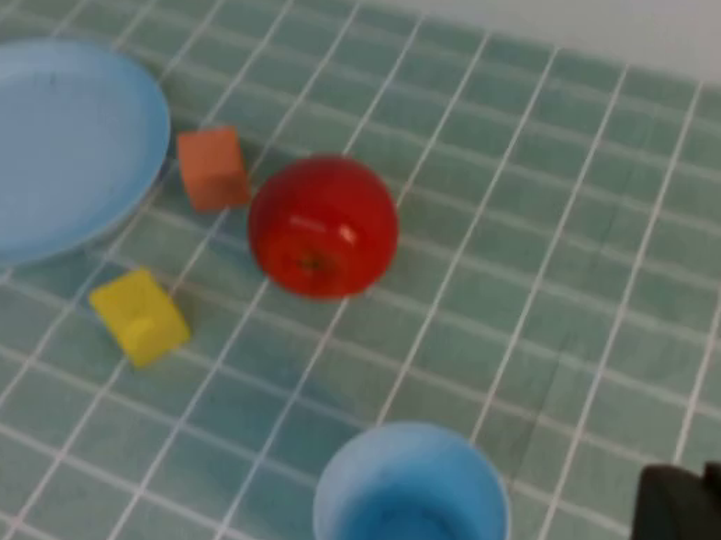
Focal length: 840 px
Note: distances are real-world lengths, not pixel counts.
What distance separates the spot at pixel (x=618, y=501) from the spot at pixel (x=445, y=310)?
Best guess: 5.3 in.
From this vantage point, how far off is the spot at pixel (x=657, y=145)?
Close to 21.1 in.
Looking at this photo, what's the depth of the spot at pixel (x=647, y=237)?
Looks like 19.6 in.
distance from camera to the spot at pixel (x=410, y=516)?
About 16.3 in.
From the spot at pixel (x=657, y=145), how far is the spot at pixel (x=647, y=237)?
Roughly 2.8 in.
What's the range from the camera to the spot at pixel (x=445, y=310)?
It's roughly 18.8 in from the lens.
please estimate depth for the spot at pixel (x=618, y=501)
I'd estimate 16.4 in.
